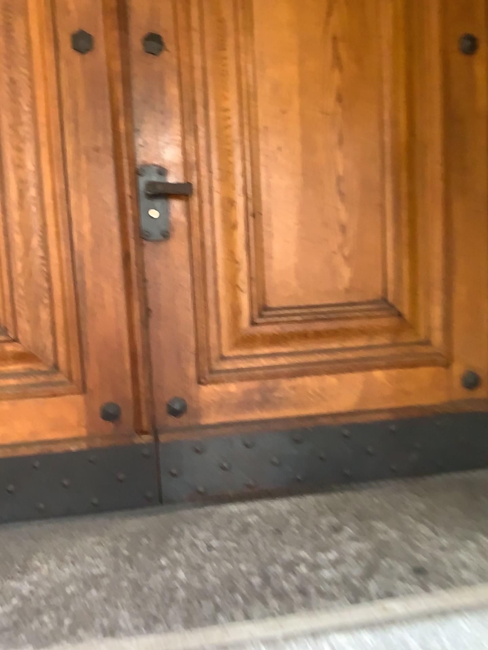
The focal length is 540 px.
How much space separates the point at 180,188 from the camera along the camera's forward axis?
5.39 feet

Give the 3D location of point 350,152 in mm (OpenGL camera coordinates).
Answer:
(342, 526, -1712)

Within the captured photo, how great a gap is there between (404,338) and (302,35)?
101cm

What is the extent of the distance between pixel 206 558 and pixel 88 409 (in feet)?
1.89

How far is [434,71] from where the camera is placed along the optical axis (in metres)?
1.72

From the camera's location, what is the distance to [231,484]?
5.72 feet

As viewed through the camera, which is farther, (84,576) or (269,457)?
(269,457)

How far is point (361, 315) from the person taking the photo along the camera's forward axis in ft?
5.80

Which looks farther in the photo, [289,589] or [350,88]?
[350,88]

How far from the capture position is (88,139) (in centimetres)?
159

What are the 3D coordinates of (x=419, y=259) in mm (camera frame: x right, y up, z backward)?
(584, 195, -1785)

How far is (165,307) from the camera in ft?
5.49

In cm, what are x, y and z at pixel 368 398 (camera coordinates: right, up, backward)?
(42, -27, -181)

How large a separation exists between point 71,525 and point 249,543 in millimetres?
534

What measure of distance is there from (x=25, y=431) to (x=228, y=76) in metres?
1.25

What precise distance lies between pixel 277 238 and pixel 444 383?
766 mm

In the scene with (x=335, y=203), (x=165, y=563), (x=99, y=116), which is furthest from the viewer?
(x=335, y=203)

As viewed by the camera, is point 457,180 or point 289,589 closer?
point 289,589

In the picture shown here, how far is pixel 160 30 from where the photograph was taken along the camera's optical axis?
1587mm

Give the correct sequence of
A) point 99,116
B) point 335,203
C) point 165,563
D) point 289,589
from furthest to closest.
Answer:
point 335,203 → point 99,116 → point 165,563 → point 289,589

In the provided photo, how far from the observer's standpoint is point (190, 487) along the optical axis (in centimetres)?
172

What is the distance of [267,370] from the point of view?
1.75m

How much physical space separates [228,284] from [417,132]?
2.57ft
